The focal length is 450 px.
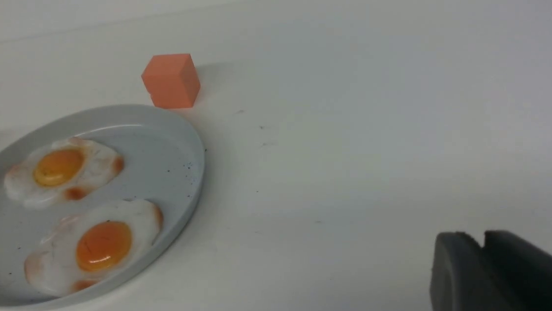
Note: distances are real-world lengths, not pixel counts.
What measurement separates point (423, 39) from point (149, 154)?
0.274 meters

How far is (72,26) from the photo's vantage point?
22.33 inches

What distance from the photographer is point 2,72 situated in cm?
51.4

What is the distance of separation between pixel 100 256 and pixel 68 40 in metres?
0.352

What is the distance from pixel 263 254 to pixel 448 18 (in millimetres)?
317

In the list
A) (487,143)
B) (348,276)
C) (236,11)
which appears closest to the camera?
(348,276)

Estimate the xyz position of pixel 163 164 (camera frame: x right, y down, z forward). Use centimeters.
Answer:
(-8.8, 0.7, 35.5)

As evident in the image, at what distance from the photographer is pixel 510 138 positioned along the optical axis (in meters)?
0.315

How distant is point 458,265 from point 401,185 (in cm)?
21.7

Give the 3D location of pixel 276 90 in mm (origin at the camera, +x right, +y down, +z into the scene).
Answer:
(0, -59, 406)

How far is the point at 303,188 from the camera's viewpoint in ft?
1.035

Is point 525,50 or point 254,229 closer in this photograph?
point 254,229

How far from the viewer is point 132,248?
29.4cm

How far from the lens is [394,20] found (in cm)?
46.0

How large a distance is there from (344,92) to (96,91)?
0.246 meters

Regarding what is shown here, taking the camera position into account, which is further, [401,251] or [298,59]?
[298,59]

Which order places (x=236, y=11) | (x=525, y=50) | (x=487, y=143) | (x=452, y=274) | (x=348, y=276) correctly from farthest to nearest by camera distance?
(x=236, y=11), (x=525, y=50), (x=487, y=143), (x=348, y=276), (x=452, y=274)

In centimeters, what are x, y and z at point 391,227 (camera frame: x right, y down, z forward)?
(7.3, 4.6, 27.9)

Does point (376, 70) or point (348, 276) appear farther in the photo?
point (376, 70)

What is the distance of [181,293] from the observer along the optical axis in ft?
0.894

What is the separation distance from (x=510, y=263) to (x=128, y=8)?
554mm

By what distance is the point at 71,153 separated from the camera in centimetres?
37.0

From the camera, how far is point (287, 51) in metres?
0.452
